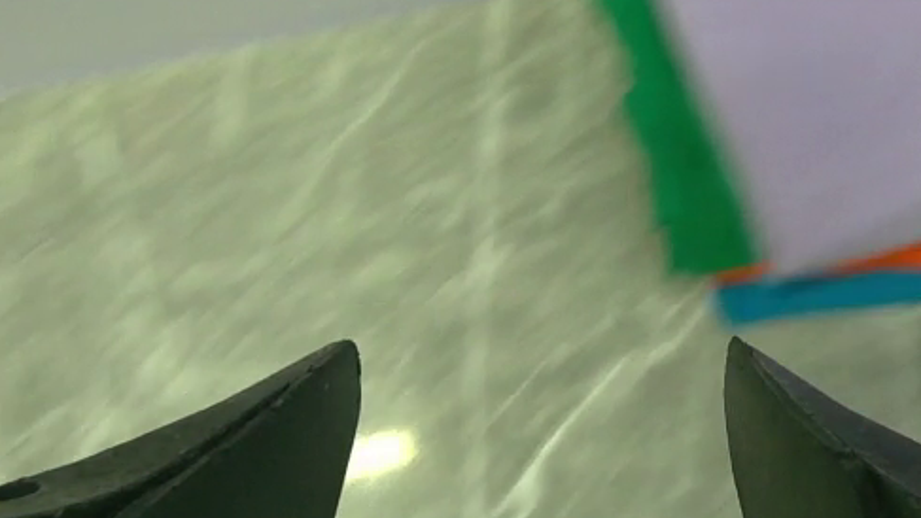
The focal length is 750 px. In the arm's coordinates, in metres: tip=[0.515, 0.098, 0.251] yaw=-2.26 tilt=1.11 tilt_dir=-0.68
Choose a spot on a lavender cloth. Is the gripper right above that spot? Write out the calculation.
Lavender cloth: at (904, 0)
Where the gripper would land: (570, 415)
Error right in the image ≈ 0.153 m
Error up in the image ≈ 0.179 m
Image right, in the arm's axes = (cos(yaw), sin(yaw)) = (cos(-2.26), sin(-2.26)) = (-0.636, -0.772)
Image up, in the arm's axes = (-sin(yaw), cos(yaw)) = (0.772, -0.636)
Move = error right · image right + error up · image up = 0.153 · (-0.636, -0.772) + 0.179 · (0.772, -0.636) = (0.041, -0.232) m
New position = tip + move = (0.515, 0.098) + (0.041, -0.232) = (0.556, -0.134) m
Length of the move = √(0.041² + (-0.232)²) = 0.236 m
Lined up (within 0.02 m)? 0.236 ≥ 0.02, so no
